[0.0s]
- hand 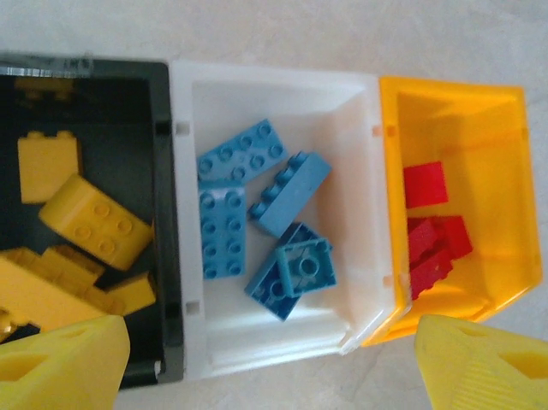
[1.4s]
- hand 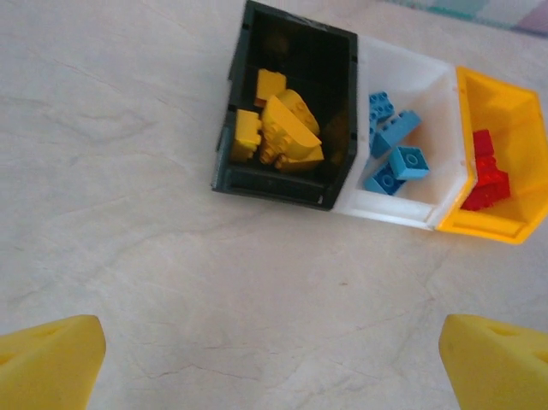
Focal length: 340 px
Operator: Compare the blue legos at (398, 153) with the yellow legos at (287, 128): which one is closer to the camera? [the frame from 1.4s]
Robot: The yellow legos is closest.
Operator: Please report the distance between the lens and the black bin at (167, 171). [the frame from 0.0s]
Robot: I'd estimate 16.4 centimeters.
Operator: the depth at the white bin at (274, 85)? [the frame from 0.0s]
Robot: It's roughly 18.4 centimeters from the lens.
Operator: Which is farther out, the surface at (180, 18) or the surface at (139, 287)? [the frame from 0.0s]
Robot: It's the surface at (180, 18).
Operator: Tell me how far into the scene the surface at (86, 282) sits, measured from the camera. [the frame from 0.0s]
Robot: About 19.1 centimeters from the camera.
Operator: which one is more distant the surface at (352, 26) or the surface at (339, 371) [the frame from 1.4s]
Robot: The surface at (352, 26) is further away.
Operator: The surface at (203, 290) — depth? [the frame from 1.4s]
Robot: The depth is 30.7 centimeters.
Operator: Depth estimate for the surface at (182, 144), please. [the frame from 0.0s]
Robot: It's roughly 16.7 centimeters from the lens.
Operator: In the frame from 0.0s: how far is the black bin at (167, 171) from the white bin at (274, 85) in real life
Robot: Approximately 7.5 centimeters.
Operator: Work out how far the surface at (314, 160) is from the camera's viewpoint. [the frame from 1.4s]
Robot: Around 34.3 centimeters.
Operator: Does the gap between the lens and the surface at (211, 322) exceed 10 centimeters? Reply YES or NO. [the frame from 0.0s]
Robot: YES.
